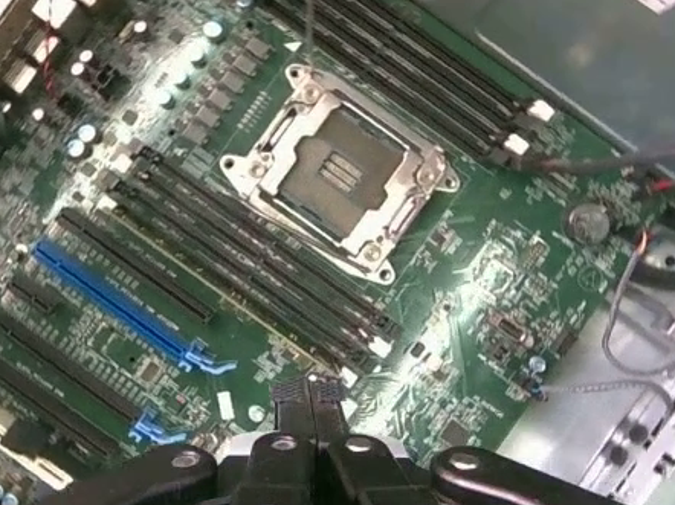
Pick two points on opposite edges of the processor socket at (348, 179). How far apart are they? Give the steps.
Real span ~ 8.4 cm
Opposite edges: (270, 125), (410, 223)
Span in the image = sqrt((410 - 270)**2 + (223 - 125)**2) = 171 px
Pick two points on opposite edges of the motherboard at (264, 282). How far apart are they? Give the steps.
Real span ~ 28.9 cm
Opposite edges: (13, 130), (508, 429)
Span in the image = sqrt((508 - 13)**2 + (429 - 130)**2) = 578 px
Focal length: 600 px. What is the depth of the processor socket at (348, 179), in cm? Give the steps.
Distance from the camera = focal length * real span / span in the image = 600 * 8.4 / 171 = 29.5 cm
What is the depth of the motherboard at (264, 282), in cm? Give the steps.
Distance from the camera = focal length * real span / span in the image = 600 * 28.9 / 578 = 30.0 cm
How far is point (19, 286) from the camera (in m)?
0.29
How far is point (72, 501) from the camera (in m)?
0.08
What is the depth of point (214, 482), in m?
0.09
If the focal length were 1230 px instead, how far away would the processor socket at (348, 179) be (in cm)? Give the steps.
Distance from the camera = focal length * real span / span in the image = 1230 * 8.4 / 171 = 60.4 cm
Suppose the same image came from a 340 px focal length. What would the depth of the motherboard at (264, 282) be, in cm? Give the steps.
Distance from the camera = focal length * real span / span in the image = 340 * 28.9 / 578 = 17.0 cm
